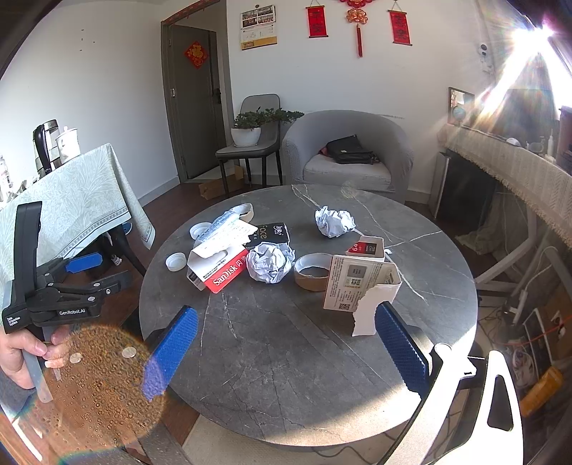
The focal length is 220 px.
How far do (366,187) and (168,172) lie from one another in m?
2.097

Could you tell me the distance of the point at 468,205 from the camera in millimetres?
1145

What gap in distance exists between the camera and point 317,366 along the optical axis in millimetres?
165

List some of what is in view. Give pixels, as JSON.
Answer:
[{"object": "torn white cardboard box", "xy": [361, 290]}]

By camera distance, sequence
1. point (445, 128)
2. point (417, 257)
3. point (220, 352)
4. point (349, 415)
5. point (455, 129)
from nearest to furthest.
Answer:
1. point (349, 415)
2. point (220, 352)
3. point (417, 257)
4. point (455, 129)
5. point (445, 128)

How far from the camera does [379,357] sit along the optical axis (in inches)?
6.45

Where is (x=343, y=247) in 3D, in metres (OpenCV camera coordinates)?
(0.081, 0.009, 0.302)

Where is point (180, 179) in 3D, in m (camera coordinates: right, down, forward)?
(-1.250, -0.735, 2.318)

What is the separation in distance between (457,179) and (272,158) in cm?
149.1

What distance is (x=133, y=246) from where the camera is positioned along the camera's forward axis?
4.206 feet

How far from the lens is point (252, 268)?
0.783 feet

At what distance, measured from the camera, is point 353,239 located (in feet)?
1.033

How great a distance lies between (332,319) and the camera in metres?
0.206

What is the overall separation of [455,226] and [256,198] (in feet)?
4.987

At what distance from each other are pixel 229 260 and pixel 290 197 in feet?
0.796

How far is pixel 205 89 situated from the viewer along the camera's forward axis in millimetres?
2148

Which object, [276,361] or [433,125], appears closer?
[276,361]

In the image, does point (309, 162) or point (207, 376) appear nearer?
point (207, 376)
